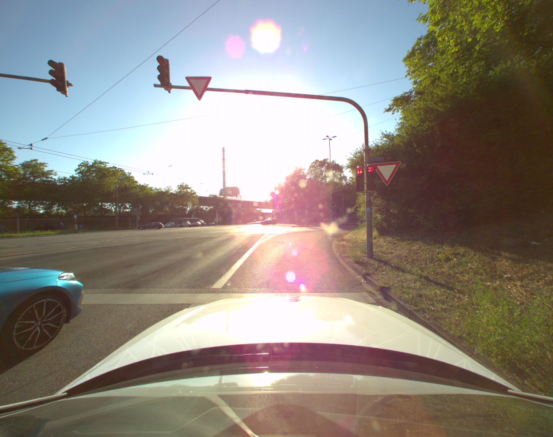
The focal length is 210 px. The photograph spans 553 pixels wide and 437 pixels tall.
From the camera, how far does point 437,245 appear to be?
21.1 ft

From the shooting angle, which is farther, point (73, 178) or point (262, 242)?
point (73, 178)

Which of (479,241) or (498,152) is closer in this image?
(479,241)

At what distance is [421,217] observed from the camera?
740 cm

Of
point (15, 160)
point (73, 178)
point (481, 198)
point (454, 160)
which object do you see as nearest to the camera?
point (481, 198)

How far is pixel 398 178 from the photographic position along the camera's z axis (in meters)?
8.60

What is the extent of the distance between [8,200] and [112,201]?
1881 centimetres

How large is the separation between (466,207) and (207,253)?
377 inches

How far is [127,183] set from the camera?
2327 inches

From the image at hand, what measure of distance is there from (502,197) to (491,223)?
96cm

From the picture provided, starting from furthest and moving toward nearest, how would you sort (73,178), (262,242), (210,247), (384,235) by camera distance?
(73,178) → (262,242) → (210,247) → (384,235)

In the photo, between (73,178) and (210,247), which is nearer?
(210,247)

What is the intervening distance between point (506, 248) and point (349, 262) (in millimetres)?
3568

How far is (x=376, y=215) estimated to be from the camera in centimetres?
1029

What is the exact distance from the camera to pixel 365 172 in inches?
269

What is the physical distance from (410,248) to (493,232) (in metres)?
2.04

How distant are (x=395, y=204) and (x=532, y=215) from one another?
12.6 ft

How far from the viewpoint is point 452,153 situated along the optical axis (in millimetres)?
6733

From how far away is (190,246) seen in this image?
11.9 metres

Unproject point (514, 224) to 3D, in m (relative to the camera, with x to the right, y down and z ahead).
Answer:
(6.21, 0.18, 5.49)

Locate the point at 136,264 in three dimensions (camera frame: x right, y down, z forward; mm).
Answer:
(-5023, 1615, 7235)

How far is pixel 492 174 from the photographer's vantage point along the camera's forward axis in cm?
646

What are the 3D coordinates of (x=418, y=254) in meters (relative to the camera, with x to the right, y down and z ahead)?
(4.24, 1.13, 6.34)
